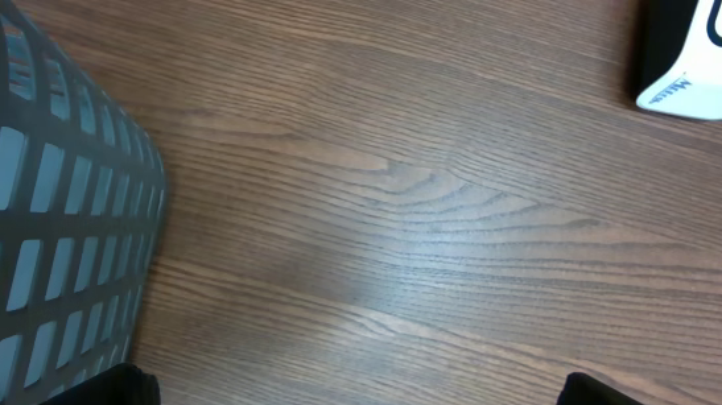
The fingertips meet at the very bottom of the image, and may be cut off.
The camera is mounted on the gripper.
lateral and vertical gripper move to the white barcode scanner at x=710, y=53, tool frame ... right by 25 cm / up by 6 cm
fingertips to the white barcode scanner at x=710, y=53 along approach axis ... 26 cm
